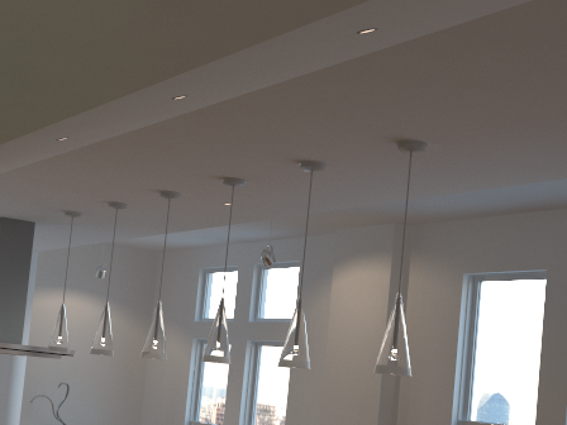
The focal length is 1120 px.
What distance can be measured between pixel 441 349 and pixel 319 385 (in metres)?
1.40

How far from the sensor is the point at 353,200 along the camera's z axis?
6.39m

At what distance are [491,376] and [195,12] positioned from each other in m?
5.38

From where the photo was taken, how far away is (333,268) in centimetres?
875

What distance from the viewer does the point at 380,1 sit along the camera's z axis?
8.21 feet

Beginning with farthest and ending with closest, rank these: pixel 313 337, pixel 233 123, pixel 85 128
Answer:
pixel 313 337 > pixel 233 123 > pixel 85 128

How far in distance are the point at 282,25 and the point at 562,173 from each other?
2884 millimetres

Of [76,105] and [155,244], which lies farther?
[155,244]

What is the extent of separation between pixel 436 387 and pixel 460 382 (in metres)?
0.19

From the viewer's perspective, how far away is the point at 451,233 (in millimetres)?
7899

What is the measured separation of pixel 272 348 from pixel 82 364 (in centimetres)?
229

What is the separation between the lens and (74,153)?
5.72m

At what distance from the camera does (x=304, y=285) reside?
30.4 ft

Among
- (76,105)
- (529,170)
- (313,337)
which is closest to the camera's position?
(76,105)

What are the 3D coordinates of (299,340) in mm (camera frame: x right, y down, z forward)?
(74, 606, 5285)

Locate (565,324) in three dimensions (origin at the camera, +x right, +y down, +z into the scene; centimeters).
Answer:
(170, 68, 692)

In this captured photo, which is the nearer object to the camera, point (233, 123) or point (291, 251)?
point (233, 123)

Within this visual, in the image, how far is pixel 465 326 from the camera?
25.2 feet

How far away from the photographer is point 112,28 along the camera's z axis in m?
2.77

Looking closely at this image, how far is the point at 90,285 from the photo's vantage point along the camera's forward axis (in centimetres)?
1105

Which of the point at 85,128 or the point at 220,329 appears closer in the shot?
the point at 85,128

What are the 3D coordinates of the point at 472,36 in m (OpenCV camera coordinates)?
(0.56, -0.52, 3.43)

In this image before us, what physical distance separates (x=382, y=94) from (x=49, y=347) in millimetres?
4250
